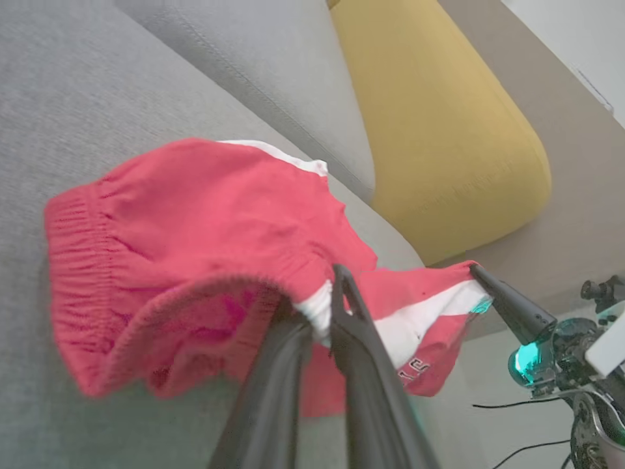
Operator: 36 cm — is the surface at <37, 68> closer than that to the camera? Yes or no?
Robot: yes
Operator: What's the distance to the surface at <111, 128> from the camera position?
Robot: 20.2 cm
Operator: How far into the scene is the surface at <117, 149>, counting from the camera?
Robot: 19.8 cm
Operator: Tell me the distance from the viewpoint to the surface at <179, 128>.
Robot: 25.8 cm
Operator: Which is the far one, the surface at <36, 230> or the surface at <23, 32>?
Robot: the surface at <23, 32>
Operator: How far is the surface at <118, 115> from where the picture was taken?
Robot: 21.4 cm
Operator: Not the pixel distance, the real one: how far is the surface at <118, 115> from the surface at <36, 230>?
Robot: 10.5 cm
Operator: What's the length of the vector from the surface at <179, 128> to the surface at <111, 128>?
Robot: 6.2 cm
